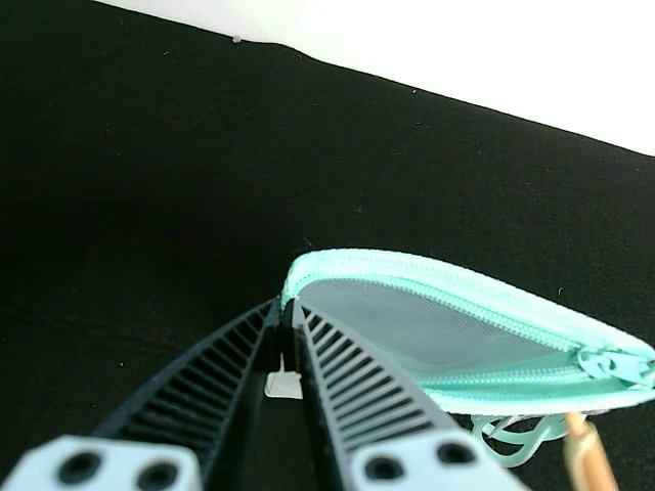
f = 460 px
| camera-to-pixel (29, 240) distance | 28.4 centimetres |
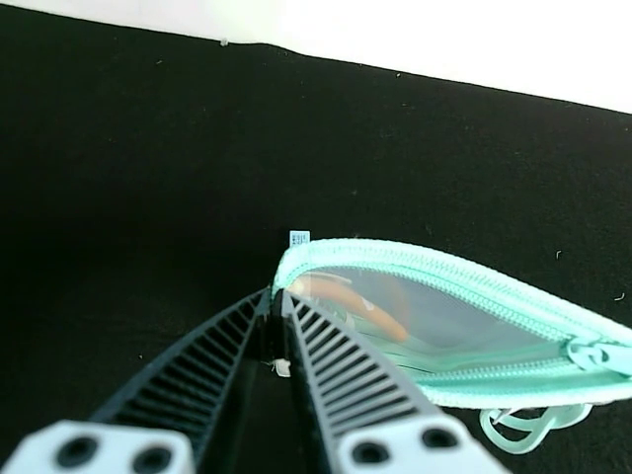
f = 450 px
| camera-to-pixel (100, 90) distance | 31.3 centimetres |
